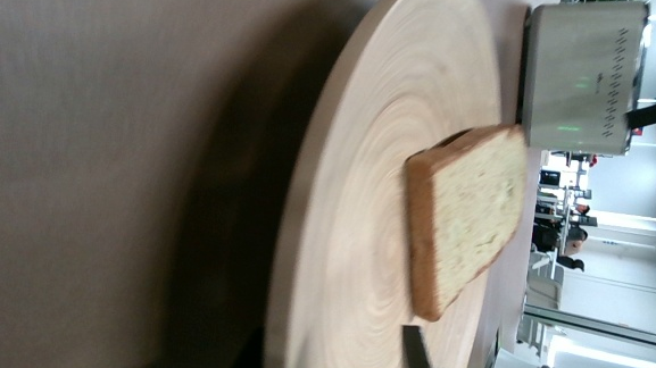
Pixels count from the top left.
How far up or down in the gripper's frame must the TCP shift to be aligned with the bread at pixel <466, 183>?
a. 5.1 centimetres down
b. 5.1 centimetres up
b.
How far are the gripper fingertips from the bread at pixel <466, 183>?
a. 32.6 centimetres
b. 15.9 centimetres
b.
